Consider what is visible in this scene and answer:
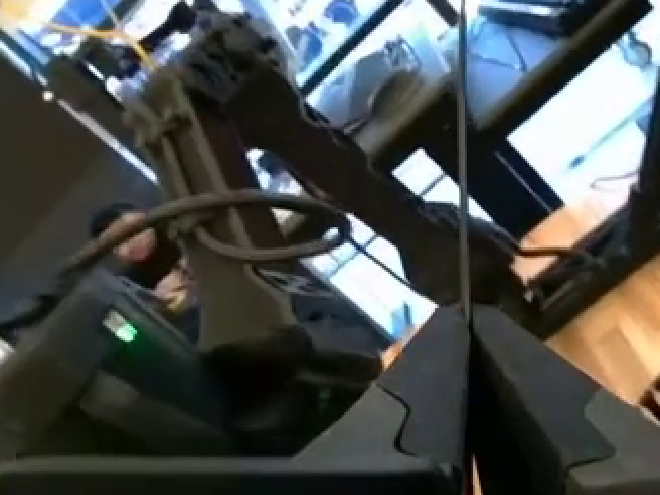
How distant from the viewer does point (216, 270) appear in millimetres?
328

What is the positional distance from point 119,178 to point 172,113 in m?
3.23

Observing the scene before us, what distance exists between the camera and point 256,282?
1.037 ft

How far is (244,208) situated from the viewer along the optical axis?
344 mm

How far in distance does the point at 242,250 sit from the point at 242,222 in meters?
0.02

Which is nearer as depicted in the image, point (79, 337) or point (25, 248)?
point (79, 337)

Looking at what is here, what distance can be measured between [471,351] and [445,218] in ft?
1.50

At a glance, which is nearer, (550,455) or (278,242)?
(550,455)

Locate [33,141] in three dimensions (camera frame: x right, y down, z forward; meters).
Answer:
(-1.455, -0.526, 3.395)

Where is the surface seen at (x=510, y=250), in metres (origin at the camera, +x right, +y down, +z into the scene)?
(0.173, 0.003, 0.611)

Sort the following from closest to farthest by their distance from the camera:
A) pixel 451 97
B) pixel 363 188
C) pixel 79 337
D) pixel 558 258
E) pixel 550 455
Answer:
pixel 550 455 → pixel 79 337 → pixel 363 188 → pixel 558 258 → pixel 451 97

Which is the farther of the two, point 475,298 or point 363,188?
point 475,298

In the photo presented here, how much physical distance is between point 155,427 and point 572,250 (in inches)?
21.34

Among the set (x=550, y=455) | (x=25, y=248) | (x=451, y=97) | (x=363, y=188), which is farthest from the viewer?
(x=25, y=248)

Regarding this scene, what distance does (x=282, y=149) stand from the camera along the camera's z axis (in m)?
0.46

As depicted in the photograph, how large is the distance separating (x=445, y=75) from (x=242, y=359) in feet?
2.73

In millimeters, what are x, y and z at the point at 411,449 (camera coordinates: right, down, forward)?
(8, 19, 61)

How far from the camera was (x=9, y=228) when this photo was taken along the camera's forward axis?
351.6 centimetres

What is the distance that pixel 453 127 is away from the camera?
103.6 centimetres

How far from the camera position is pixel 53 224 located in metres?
3.52

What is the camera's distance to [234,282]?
320 millimetres

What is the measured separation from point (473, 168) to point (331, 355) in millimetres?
834

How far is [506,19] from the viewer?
126.4cm
